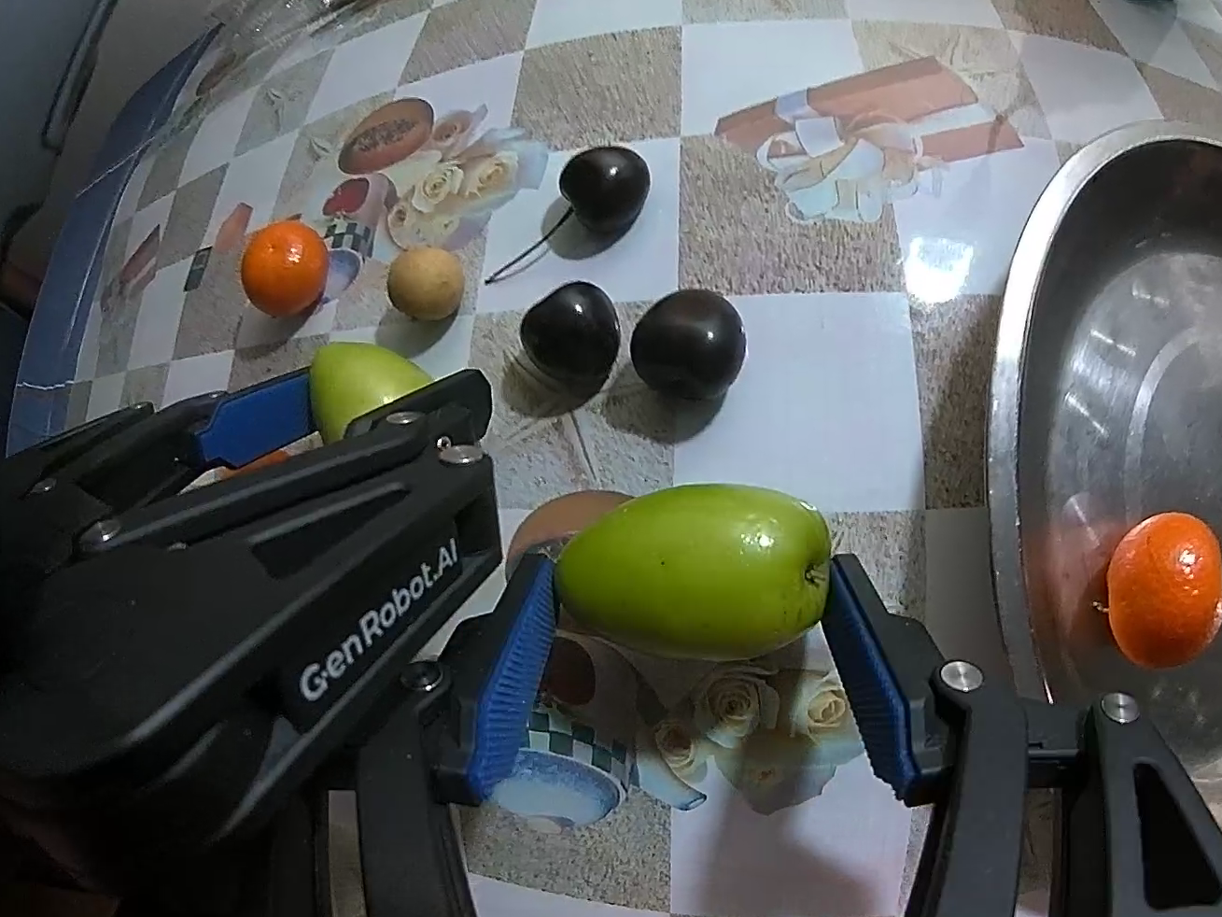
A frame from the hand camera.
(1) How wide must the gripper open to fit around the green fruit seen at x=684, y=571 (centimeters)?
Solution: approximately 3.3 cm
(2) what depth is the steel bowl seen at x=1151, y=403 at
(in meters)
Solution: approximately 0.133 m
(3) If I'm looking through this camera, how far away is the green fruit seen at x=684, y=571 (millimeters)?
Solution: approximately 99 mm
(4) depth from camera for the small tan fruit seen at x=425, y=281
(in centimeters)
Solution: approximately 15.8 cm
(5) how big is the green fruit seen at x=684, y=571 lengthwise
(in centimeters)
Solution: approximately 5.3 cm
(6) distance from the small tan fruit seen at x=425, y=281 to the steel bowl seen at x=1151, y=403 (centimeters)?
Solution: approximately 22.7 cm
